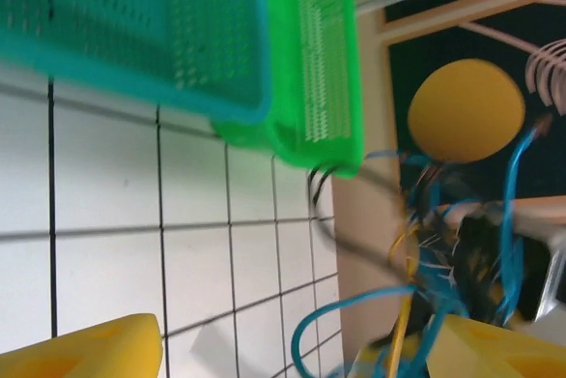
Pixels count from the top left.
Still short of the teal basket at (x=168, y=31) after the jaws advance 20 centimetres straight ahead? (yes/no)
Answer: Yes.
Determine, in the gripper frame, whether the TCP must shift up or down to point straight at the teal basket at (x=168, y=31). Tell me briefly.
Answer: Move the gripper up.
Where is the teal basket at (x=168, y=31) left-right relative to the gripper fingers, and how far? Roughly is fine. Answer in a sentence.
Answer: Centering the tool tip on the teal basket at (x=168, y=31) calls for a sideways translation of 0.12 metres left.
